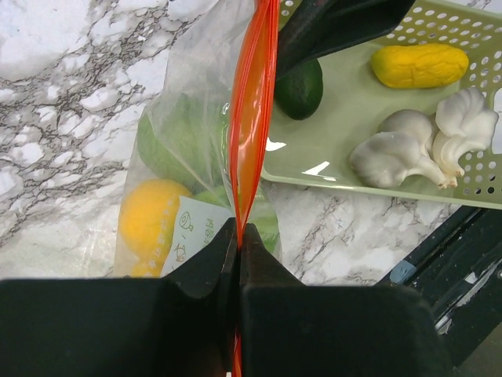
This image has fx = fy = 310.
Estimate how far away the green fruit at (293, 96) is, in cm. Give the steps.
Real size ≈ 5.3 cm
Edges: (277, 104), (322, 82)
Size in the image = √((322 - 277)² + (104 - 82)²) = 50 px
Depth = focal length · real size / size in the image = 310 · 5.3 / 50 = 32.9 cm
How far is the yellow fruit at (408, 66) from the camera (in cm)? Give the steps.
Real size ≈ 11.5 cm
Edges: (373, 69), (468, 63)
Size in the image = √((468 - 373)² + (69 - 63)²) = 95 px
Depth = focal length · real size / size in the image = 310 · 11.5 / 95 = 37.5 cm
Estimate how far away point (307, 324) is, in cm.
3.0
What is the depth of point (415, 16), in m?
0.335
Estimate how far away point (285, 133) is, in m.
0.361
